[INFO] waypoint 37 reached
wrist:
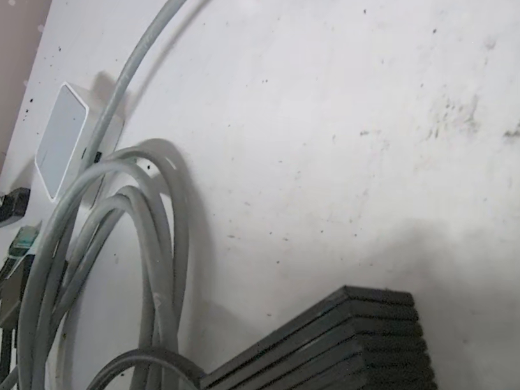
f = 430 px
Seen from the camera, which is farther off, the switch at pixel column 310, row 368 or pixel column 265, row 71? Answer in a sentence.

For the switch at pixel column 310, row 368 versus pixel column 265, row 71, the deeper object is pixel column 265, row 71.

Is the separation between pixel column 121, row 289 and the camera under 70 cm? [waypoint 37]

Yep

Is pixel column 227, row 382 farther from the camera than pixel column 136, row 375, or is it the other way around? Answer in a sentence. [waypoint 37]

Between pixel column 227, row 382 and pixel column 136, row 375, the one lying at greater depth is pixel column 136, row 375.

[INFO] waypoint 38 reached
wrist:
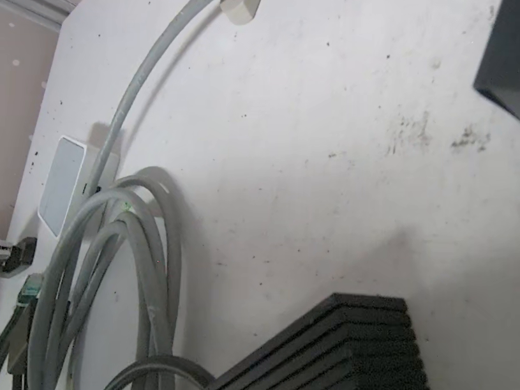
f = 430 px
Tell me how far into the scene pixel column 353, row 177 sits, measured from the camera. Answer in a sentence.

Along the camera's viewing axis, pixel column 353, row 177 is 15 cm out.

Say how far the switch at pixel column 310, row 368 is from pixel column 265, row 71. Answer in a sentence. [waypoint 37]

The switch at pixel column 310, row 368 and pixel column 265, row 71 sit about 14 cm from each other.

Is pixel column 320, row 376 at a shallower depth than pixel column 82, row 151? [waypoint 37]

Yep

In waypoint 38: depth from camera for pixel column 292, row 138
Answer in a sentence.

By my estimate, pixel column 292, row 138 is 18 cm from the camera.

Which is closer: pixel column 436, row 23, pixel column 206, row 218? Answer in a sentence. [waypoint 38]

From the camera's viewpoint, the closer of pixel column 436, row 23 and pixel column 206, row 218 is pixel column 436, row 23.

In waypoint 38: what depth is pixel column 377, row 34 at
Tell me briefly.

Pixel column 377, row 34 sits 15 cm from the camera.

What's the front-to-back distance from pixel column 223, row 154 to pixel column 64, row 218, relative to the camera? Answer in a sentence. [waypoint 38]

The depth of pixel column 64, row 218 minus the depth of pixel column 223, row 154 comes out to 14 cm.

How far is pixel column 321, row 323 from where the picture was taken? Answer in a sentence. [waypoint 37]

From where the picture was taken, pixel column 321, row 323 is about 11 cm away.

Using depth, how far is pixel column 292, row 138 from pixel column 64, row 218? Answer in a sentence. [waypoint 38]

Pixel column 64, row 218 lies at a distance from pixel column 292, row 138 of about 24 cm.

